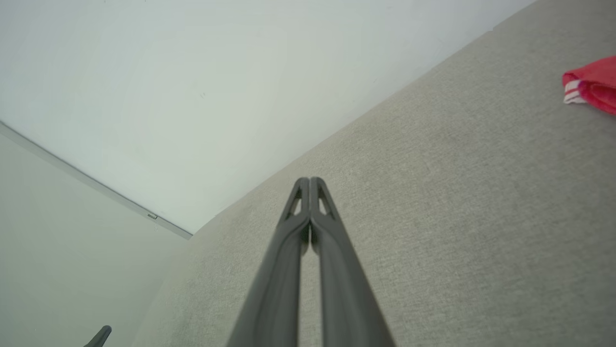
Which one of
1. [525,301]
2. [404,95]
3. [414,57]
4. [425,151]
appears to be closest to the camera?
[525,301]

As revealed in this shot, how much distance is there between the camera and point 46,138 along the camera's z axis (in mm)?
844

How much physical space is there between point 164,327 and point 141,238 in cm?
74.1

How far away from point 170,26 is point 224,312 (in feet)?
2.093

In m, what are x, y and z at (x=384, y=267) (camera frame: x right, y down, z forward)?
(0.071, 0.089, 0.214)

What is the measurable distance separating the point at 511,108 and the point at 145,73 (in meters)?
0.801

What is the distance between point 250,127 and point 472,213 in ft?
2.043

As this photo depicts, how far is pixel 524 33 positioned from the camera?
0.950 feet

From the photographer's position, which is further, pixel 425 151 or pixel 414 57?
pixel 414 57

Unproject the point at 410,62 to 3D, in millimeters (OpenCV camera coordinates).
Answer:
(246, -255, 553)

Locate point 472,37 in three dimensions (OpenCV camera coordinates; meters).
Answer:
(0.367, -0.294, 0.505)

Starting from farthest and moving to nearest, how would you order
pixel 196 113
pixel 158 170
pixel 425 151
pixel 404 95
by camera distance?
pixel 158 170, pixel 196 113, pixel 404 95, pixel 425 151

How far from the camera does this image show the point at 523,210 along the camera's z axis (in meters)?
0.168

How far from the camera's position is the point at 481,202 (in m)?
0.192

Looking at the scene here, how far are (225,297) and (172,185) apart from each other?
27.48 inches

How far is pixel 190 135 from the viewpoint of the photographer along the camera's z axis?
2.461ft

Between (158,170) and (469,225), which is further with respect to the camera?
(158,170)

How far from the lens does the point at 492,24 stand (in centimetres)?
48.6

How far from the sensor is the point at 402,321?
7.07 inches

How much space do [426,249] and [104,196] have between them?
1231mm

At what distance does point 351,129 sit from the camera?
1.465 feet

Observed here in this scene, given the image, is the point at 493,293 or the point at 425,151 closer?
the point at 493,293

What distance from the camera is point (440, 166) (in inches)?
9.45
